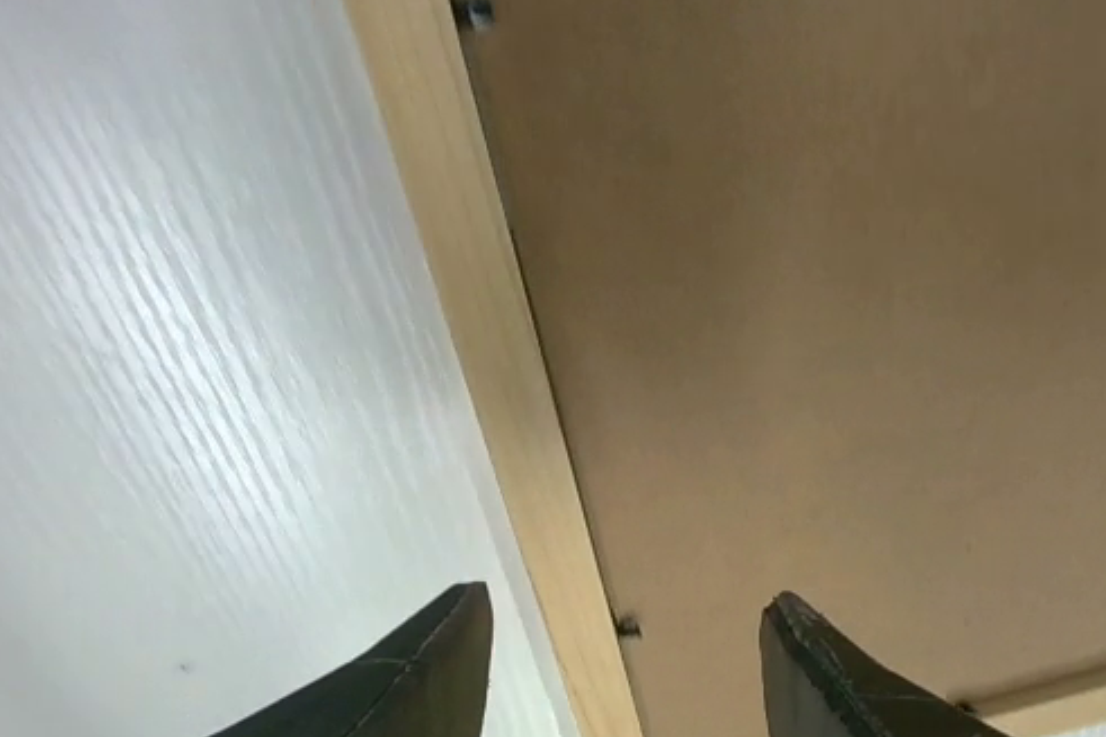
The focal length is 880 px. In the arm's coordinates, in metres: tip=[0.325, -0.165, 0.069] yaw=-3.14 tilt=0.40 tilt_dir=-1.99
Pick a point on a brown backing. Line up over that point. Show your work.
Brown backing: at (926, 262)
Where the gripper would land: (585, 483)
Gap right in the image ≈ 0.069 m
Gap up in the image ≈ 0.045 m
Image right, in the arm's axes = (cos(yaw), sin(yaw)) = (cos(-3.14), sin(-3.14)) = (-1.000, -0.002)
Image up, in the arm's axes = (-sin(yaw), cos(yaw)) = (0.002, -1.000)
Move = gap right × image right + gap up × image up = 0.069 × (-1.000, -0.002) + 0.045 × (0.002, -1.000) = (-0.069, -0.045) m
Target = tip + move = (0.325, -0.165) + (-0.069, -0.045) = (0.256, -0.210) m
Distance to move = √((-0.069)² + (-0.045)²) = 0.082 m
Lined up before the move (within 0.02 m)? 0.082 ≥ 0.02, so no
